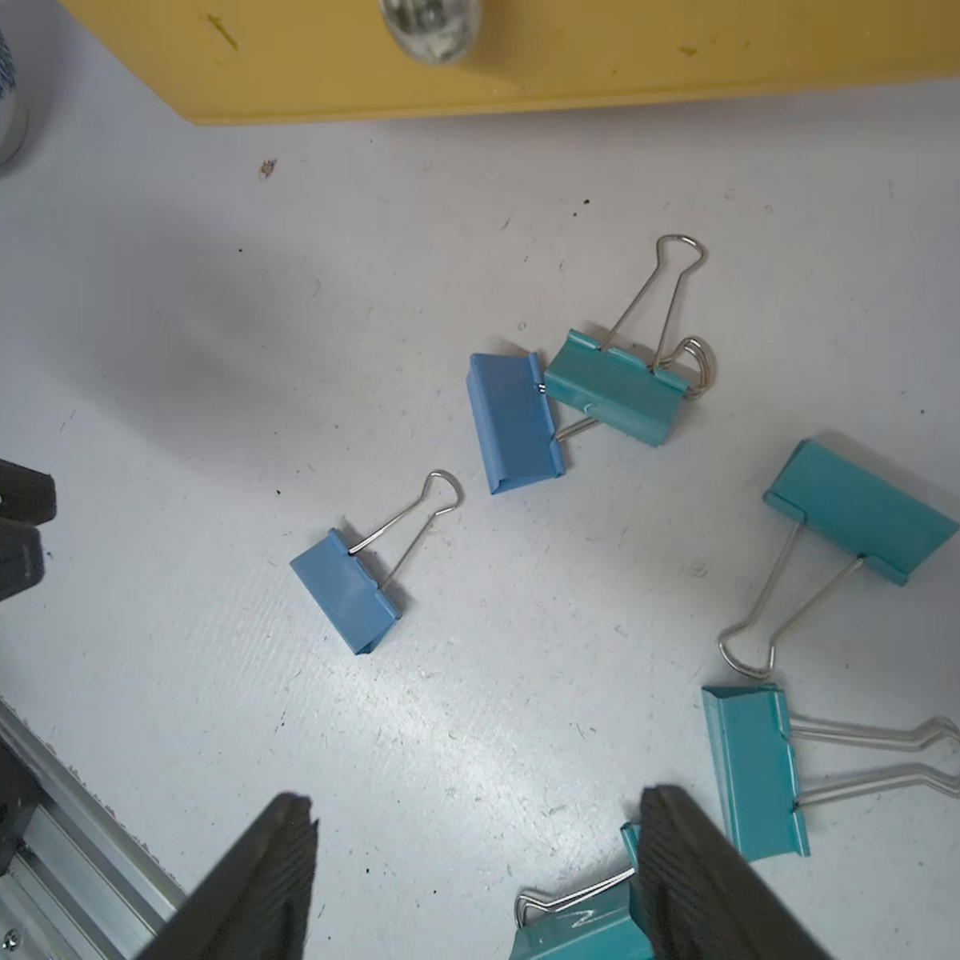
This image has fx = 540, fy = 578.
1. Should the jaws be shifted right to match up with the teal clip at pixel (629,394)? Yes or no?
yes
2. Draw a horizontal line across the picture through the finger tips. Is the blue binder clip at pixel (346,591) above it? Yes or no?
Yes.
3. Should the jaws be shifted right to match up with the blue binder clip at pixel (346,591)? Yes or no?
no
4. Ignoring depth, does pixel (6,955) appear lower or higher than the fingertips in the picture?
Pixel (6,955) is lower in the picture.
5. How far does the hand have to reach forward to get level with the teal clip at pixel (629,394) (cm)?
Approximately 13.2 centimeters.
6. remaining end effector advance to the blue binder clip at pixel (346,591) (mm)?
About 132 millimeters along the axis.
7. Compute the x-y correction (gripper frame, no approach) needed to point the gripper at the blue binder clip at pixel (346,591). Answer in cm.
Go 4.0 centimeters left and 5.3 centimeters down.
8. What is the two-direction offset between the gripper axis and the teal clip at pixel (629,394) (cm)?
Shift 6.9 centimeters right and 3.0 centimeters up.
